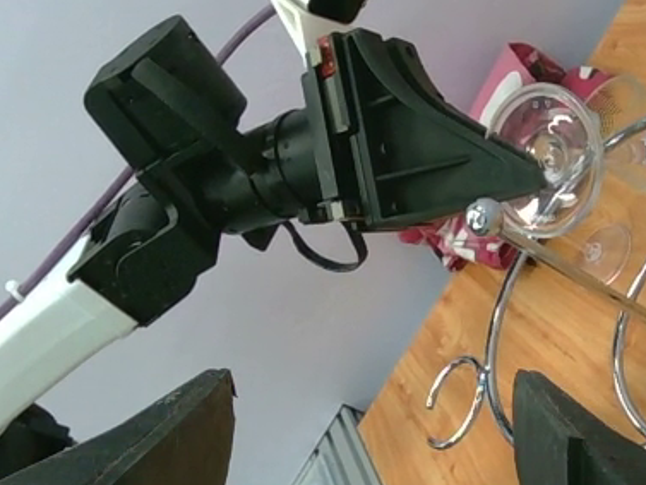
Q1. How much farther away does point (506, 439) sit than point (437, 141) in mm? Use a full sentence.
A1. The depth of point (506, 439) exceeds that of point (437, 141) by 282 millimeters.

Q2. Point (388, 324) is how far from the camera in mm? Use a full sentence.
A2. From the viewpoint of this photo, point (388, 324) is 958 millimeters away.

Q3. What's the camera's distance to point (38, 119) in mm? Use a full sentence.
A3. Point (38, 119) lies at roughly 810 millimeters from the camera.

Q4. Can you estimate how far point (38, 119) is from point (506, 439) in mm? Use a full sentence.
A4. The direct distance between point (506, 439) and point (38, 119) works out to 576 millimeters.

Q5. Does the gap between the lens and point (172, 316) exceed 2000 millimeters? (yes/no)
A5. no

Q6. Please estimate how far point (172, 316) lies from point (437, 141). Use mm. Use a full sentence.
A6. The distance from point (172, 316) to point (437, 141) is 608 millimeters.

